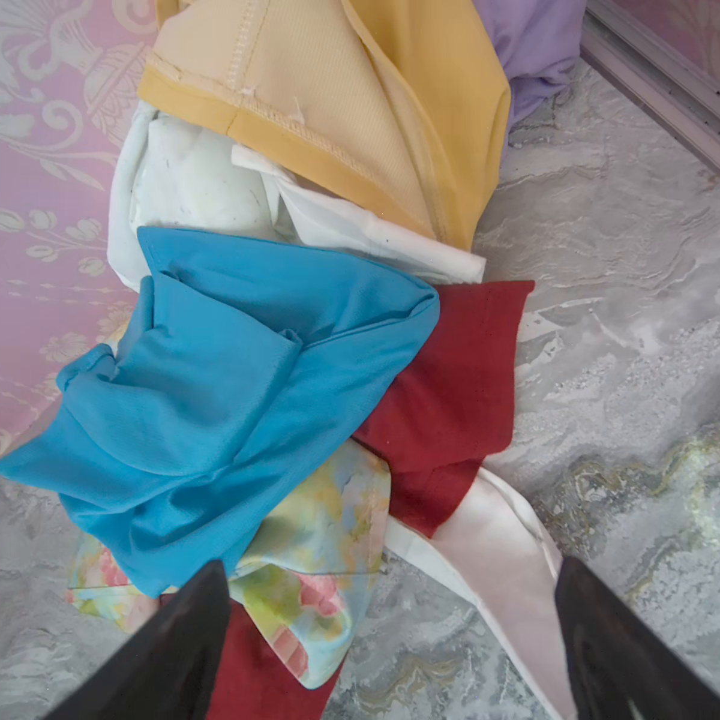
Estimate how far the floral cloth @ (295,556) sits to the left or right of the gripper tips. Write numbers in words. forty-eight millimetres to the left
Report fingertip-to-plain mustard-yellow soft cloth @ (363,91) range. Write numbers in words. one hundred ninety-six millimetres
How far forward is the lavender cloth @ (535,28), measured from the fingertips along where the gripper points? Write numbers in words. two hundred sixty millimetres
Robot, how far forward along the approach axis is the floral cloth @ (295,556) from your fingertips? Write numbers in words. eighty-seven millimetres
Left or right of the gripper: the lavender cloth @ (535,28)? right
